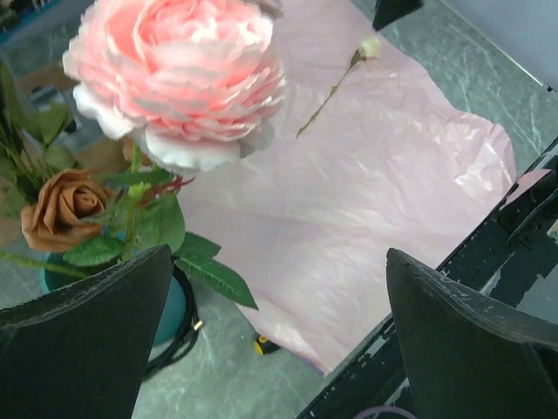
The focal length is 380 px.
[request] Which horizontal direction in the frame should the gripper slide to get away from the bloom at pixel (74, 195)?
[reply] right
[request] Right or left — which way should the gripper go to line up with the pink rose at pixel (172, 61)?
[reply] left
[request] To reach the pink rose at pixel (172, 61), which is stationary, would the bloom at pixel (74, 195) move closer to the camera or farther from the camera?
[reply] closer
